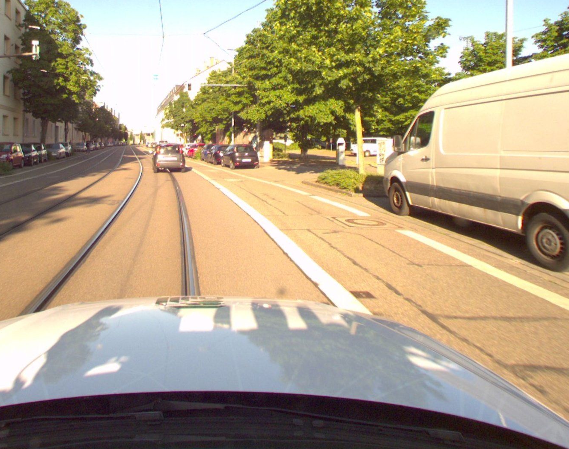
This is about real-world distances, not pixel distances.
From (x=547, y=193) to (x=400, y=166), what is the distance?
11.6 feet

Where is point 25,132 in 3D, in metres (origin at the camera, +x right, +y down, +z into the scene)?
(-24.65, -8.09, 34.66)

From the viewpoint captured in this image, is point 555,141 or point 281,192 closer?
point 555,141

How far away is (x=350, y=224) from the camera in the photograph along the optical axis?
8.11m

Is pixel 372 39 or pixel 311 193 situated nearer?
pixel 372 39

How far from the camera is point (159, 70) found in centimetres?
2464

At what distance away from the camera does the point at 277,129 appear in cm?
3611

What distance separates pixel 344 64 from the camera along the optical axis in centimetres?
1283

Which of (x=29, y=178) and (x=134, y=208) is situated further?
(x=29, y=178)

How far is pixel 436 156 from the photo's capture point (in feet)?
26.3

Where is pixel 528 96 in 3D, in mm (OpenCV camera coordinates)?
(3093, -1711, 6127)

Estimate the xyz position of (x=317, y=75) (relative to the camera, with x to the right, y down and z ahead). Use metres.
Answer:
(0.96, -4.35, 12.41)

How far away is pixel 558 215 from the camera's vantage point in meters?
5.95

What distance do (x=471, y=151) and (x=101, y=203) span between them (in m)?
7.69

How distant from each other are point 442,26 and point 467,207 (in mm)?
6613

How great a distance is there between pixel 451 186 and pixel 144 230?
205 inches

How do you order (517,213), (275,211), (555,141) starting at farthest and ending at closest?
(275,211) → (517,213) → (555,141)

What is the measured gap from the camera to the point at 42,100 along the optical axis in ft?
91.1

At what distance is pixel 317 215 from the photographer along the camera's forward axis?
8.86m

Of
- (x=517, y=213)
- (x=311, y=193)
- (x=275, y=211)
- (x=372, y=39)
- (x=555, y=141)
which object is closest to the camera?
(x=555, y=141)

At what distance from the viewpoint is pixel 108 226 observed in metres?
7.43

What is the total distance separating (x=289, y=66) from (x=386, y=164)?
5036 mm

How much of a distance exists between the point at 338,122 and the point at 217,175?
35.9 ft
